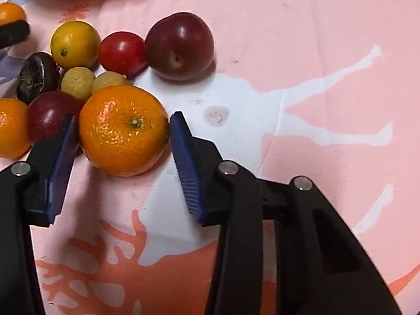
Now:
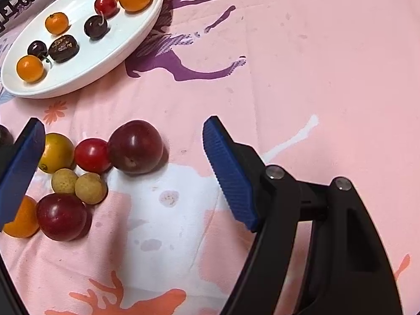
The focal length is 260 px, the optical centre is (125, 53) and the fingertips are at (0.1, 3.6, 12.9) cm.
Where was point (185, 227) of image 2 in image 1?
[236, 153]
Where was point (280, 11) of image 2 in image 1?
out of view
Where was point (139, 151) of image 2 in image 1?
[188, 47]
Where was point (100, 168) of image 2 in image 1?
[129, 69]
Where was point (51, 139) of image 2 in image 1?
[74, 29]
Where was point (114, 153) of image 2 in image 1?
[155, 46]
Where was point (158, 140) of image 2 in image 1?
[210, 39]
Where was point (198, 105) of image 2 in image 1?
[250, 15]
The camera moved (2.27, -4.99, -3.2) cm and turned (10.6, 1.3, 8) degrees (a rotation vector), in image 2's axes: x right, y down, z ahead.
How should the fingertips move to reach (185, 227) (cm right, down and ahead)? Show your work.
Match in image 1: (236, 153)
Lens distortion: large, but it mostly cancels out here
With the camera's turn undone = (236, 153) rotated by (-10.6, -1.3, -8) degrees = (256, 193)
Parallax in x = 256 − 185 = 71 px
Pixels from centre = 256 − 125 = 131 px
Depth = (focal length × move right − pixels from centre × move ahead) ÷ parallax = (260 × 2.27 − 131 × (-3.2)) ÷ 71 = (590.2 − (-419.2)) ÷ 71 = 1009.4 ÷ 71 = 14.2 cm
Right of the camera ≈ 4.0 cm
Down from the camera ≈ 11.6 cm
From the fingertips = (right, down, depth) − fingertips = (4.0, 11.6, 14.2) − (0.1, 3.6, 12.9) = (3.9, 8.0, 1.3) cm
If I closed now, would that point be between the fingertips? no
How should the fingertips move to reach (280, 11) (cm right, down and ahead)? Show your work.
Match in image 1: out of view, so can't triangulate
Estimated depth ≈ 22.8 cm
Right of the camera ≈ 15.7 cm
Down from the camera ≈ -4.3 cm
From the fingertips = (right, down, depth) − fingertips = (15.7, -4.3, 22.8) − (0.1, 3.6, 12.9) = (15.6, -7.9, 9.9) cm
If I closed now, would that point be between the fingertips? no
